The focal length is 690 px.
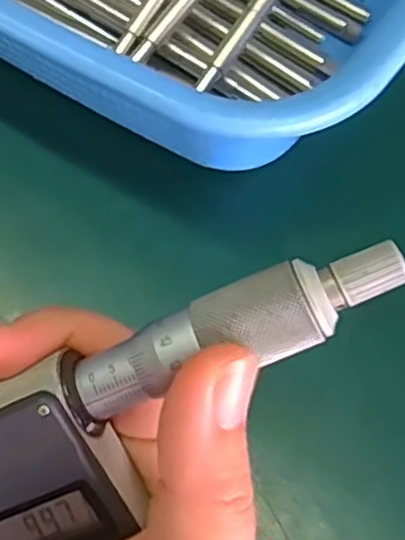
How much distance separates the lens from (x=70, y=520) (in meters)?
0.162

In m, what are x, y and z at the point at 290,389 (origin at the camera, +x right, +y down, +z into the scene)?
(0.031, 0.042, 0.260)

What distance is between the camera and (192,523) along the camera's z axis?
0.443ft

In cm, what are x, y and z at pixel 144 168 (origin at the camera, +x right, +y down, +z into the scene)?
(-2.3, -4.0, 26.5)

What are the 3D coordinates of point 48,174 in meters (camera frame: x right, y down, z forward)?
(-0.063, -0.039, 0.273)

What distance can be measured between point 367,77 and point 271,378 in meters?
0.115

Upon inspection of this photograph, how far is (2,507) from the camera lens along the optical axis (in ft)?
0.512

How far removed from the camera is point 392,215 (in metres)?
0.263

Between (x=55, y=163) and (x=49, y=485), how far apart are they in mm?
151

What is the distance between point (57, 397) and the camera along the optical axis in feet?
0.488

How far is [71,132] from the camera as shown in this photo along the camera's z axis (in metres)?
0.271

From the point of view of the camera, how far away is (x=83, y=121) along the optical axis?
0.269 m

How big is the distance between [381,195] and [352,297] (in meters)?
0.124

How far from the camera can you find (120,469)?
0.165m

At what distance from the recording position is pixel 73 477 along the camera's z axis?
152 millimetres

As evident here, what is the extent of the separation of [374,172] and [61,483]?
16.6 cm
